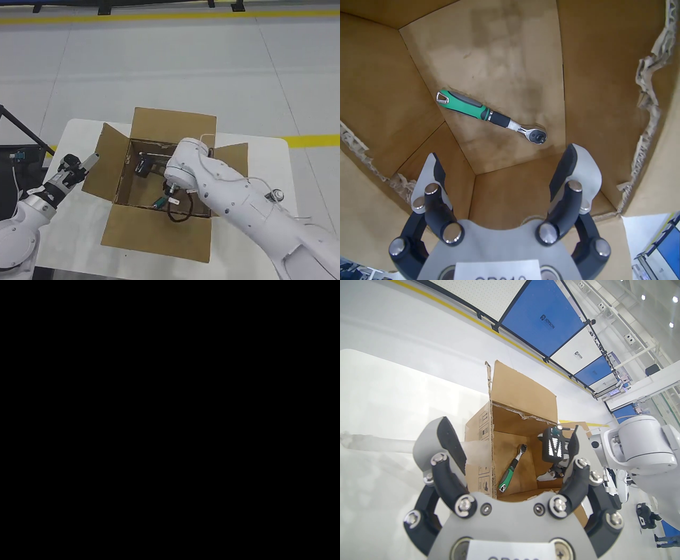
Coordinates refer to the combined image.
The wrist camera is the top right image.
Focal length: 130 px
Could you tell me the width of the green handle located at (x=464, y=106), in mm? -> To grasp the green handle located at (x=464, y=106), the gripper must open about 28 mm.
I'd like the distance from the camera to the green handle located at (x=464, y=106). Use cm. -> From the lens, the green handle located at (x=464, y=106) is about 20.5 cm away.
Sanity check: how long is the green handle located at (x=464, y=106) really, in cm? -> The span of the green handle located at (x=464, y=106) along its longest direction is 8.5 cm.
